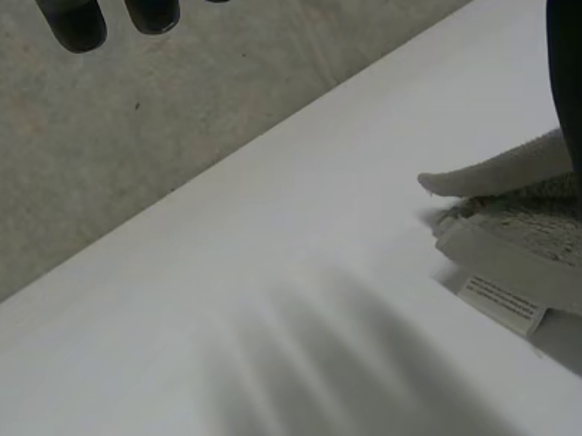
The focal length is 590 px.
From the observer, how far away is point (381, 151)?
451 millimetres

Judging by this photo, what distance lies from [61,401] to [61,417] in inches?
0.82

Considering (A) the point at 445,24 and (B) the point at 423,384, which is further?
(A) the point at 445,24

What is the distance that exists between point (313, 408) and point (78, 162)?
0.480m

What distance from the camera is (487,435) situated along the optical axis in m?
0.189

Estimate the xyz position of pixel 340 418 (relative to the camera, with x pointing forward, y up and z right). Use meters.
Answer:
(0.232, -0.080, 0.020)

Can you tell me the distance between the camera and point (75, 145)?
63.4cm

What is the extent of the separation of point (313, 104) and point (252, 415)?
48.1cm

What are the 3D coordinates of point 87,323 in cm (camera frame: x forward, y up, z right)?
(46.5, -8.2, -15.7)

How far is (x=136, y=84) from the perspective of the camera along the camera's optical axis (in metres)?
0.637

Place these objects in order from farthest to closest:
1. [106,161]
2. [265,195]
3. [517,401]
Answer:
1. [106,161]
2. [265,195]
3. [517,401]

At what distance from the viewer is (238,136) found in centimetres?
68.5

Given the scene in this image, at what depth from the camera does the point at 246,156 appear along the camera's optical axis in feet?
2.095

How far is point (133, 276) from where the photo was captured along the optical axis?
0.504 meters

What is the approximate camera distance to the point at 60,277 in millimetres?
617

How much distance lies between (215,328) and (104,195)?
14.09 inches

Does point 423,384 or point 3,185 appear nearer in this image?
point 423,384

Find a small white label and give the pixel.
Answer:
(500, 299)
